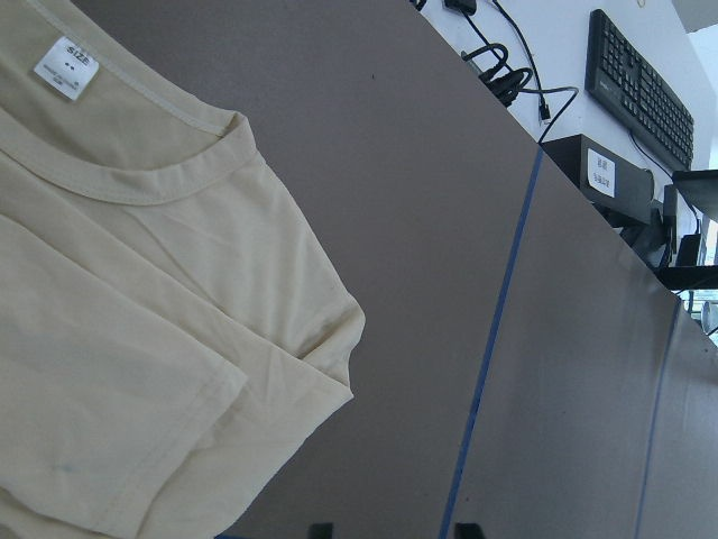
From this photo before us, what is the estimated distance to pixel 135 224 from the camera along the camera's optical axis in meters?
0.268

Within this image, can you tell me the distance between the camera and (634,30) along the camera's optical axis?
0.948m

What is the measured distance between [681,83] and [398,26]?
987mm

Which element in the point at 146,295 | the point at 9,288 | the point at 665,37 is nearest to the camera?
the point at 9,288

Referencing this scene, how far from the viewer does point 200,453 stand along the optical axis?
0.278m

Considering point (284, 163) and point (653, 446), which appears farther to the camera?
point (653, 446)

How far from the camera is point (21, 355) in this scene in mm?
229

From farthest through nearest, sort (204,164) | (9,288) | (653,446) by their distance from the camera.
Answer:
(653,446) > (204,164) > (9,288)

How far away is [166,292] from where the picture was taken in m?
0.274

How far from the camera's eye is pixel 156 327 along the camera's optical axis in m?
0.269

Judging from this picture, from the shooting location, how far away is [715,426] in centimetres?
90.4

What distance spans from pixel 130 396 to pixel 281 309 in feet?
0.325

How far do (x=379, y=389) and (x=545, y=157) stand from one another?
31.5cm

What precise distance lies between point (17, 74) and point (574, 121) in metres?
0.740

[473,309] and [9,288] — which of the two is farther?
[473,309]

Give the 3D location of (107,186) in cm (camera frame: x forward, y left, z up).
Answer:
(26.0, 12.6, 4.3)

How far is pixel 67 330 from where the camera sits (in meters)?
0.242

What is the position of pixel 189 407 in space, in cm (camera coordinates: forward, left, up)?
(27.6, 9.0, -7.1)

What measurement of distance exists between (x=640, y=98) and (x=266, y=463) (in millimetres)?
911

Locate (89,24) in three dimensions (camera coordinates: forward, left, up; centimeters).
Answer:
(25.6, 13.3, 12.3)

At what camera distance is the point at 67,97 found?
249 millimetres

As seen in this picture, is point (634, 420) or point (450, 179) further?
point (634, 420)

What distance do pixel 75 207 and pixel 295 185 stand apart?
5.14 inches
